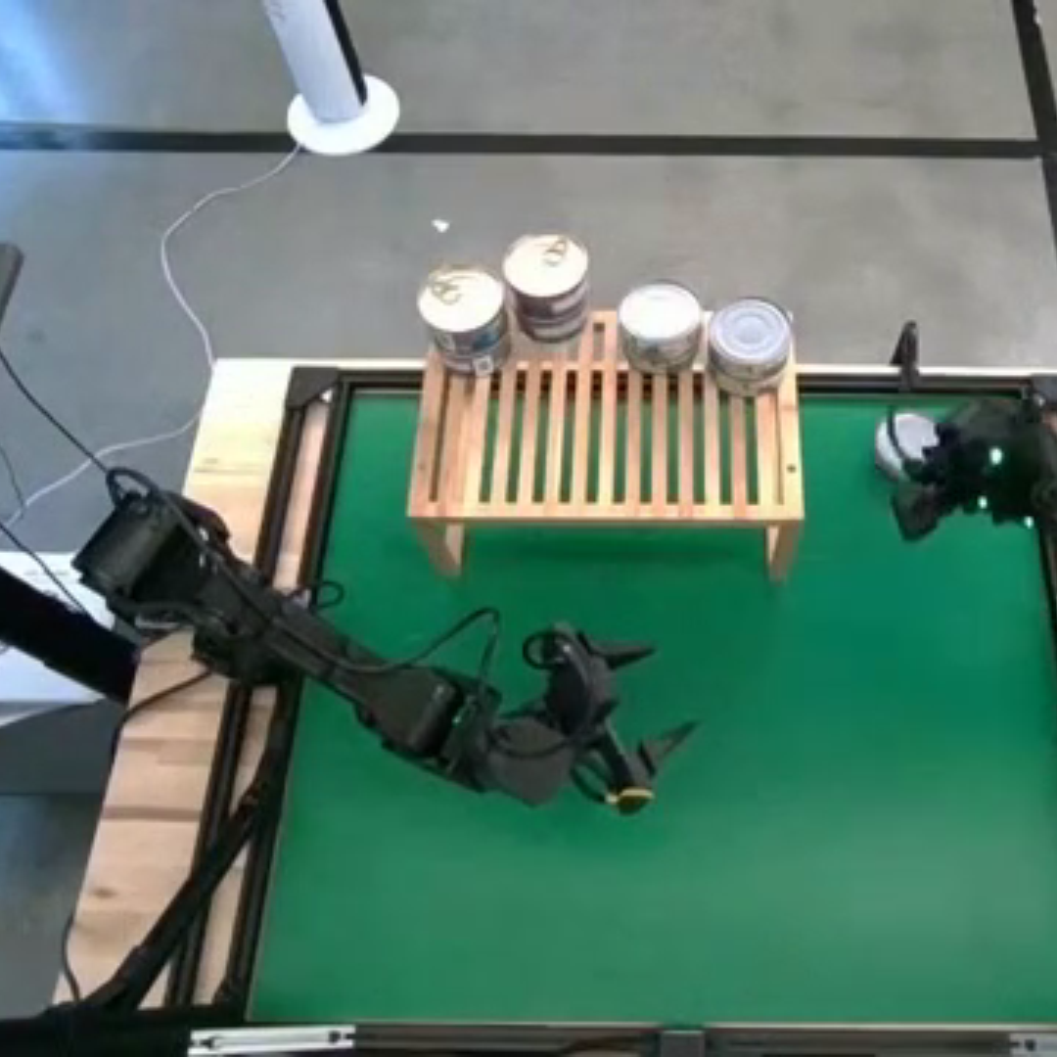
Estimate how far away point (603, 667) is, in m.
0.792
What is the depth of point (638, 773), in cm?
79.4
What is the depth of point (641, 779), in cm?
79.1
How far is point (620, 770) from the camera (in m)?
0.796
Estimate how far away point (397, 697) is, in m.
0.746
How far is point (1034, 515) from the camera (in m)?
0.856
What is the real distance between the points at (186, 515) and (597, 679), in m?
0.341
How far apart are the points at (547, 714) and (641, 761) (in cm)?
9.0
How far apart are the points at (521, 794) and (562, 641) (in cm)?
17.6
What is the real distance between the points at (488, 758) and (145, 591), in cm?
27.7
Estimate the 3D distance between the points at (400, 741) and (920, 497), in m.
0.536
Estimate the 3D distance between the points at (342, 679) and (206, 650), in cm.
25.3
